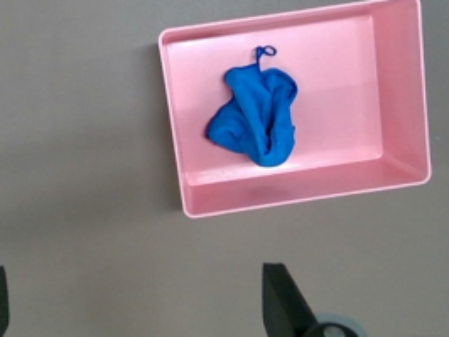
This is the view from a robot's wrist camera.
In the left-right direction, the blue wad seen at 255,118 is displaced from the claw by 14cm right.
